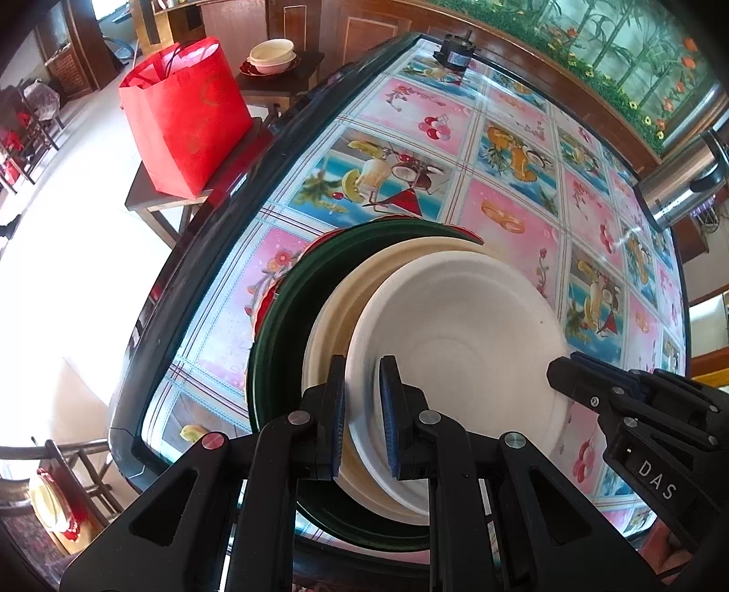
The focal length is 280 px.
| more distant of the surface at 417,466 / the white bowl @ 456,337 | The white bowl @ 456,337. |
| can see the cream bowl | Yes. |
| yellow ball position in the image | Not in the image. |
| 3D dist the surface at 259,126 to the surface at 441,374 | 713 mm. |
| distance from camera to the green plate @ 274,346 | 111 mm. |
